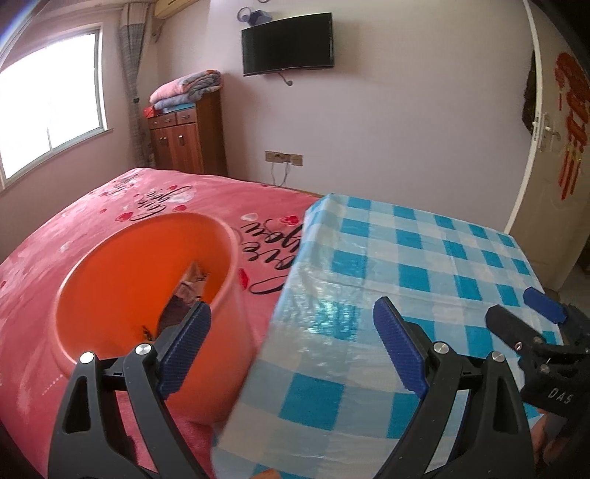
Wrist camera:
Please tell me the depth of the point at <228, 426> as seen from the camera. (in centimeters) approx. 16.0 centimeters
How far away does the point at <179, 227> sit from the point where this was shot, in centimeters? approx. 25.7 centimeters
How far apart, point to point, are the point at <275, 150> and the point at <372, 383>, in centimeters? approx. 181.3 centimeters
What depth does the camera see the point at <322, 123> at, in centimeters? approx. 145.2 centimeters
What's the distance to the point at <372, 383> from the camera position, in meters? approx. 0.201 meters
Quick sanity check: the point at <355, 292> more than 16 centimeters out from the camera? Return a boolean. true
